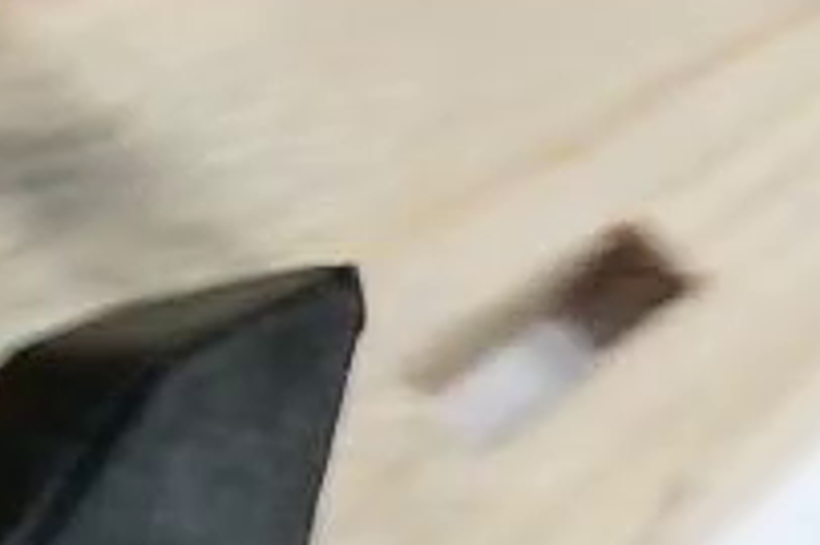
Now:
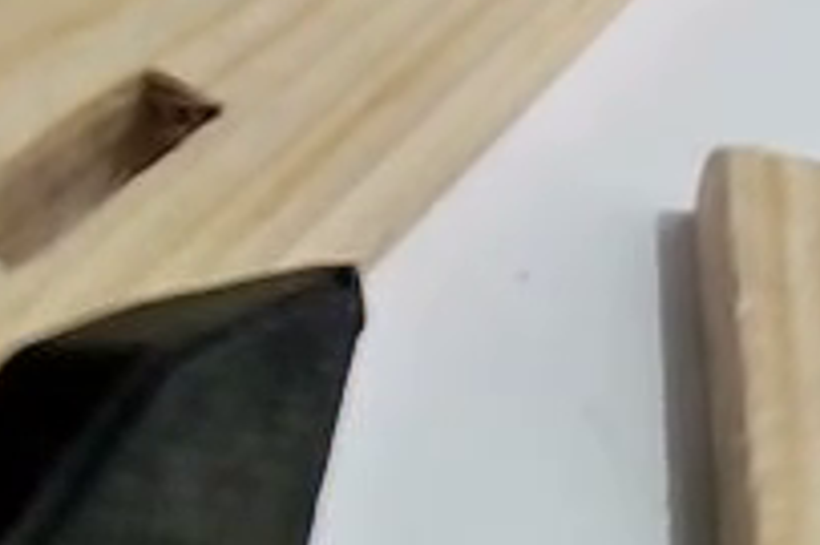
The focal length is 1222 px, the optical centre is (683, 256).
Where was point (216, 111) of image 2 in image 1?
[696, 283]
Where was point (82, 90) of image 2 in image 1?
[564, 235]
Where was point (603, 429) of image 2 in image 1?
out of view
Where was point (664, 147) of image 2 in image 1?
out of view
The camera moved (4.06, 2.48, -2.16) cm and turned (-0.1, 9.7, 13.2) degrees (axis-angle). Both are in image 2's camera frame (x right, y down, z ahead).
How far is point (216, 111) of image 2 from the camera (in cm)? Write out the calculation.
In image 1: (696, 283)
Lens distortion: small
With the camera's turn undone = (696, 283) rotated by (0.1, -9.7, -13.2) degrees = (495, 301)
Disparity in x = 495 - 216 = 279 px
Pixels from centre = 495 - 683 = -188 px
Depth = (focal length * move right - pixels from centre * move ahead) / disparity = (1222 * 4.06 - (-188) * (-2.16)) / 279 = (4961.32 - 406.08) / 279 = 4555.24 / 279 = 16.3 cm
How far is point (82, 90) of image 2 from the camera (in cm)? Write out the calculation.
In image 1: (564, 235)
Lens distortion: small
With the camera's turn undone = (564, 235) rotated by (0.1, -9.7, -13.2) degrees = (349, 285)
Disparity in x = 349 - 82 = 267 px
Pixels from centre = 349 - 683 = -334 px
Depth = (focal length * move right - pixels from centre * move ahead) / disparity = (1222 * 4.06 - (-334) * (-2.16)) / 267 = (4961.32 - 721.44) / 267 = 4239.88 / 267 = 15.9 cm
